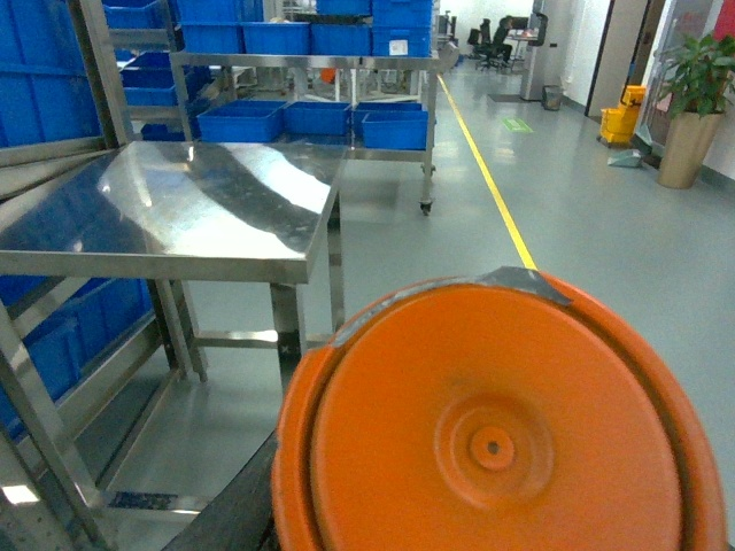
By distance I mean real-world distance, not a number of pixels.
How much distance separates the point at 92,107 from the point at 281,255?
837mm

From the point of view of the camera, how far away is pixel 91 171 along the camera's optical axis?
94.0cm

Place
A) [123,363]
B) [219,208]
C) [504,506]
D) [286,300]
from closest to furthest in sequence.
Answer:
1. [504,506]
2. [286,300]
3. [219,208]
4. [123,363]

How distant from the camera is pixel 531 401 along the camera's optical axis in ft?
0.250

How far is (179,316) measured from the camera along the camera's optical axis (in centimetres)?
138.2

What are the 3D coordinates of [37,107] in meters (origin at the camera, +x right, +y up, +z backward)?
(-0.697, 0.369, -0.949)

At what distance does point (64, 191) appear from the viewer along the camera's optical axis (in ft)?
2.770

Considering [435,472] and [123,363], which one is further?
[123,363]

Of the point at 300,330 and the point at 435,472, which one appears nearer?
the point at 435,472

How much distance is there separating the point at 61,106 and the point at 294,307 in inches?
31.37

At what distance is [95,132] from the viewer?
1130 mm

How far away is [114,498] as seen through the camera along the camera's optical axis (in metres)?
0.951

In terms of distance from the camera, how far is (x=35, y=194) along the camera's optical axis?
82.4cm

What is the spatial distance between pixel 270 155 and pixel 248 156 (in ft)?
0.162

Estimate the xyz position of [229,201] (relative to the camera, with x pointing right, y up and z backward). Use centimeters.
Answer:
(-25.7, 14.8, -81.2)

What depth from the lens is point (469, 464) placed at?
76 millimetres

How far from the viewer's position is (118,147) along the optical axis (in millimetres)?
1115

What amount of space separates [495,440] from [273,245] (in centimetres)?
61.2

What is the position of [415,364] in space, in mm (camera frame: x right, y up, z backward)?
(7, -14, -80)

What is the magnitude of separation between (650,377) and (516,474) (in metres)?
0.025

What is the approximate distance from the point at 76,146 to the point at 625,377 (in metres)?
1.229

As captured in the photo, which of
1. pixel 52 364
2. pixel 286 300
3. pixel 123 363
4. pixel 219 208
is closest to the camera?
pixel 286 300
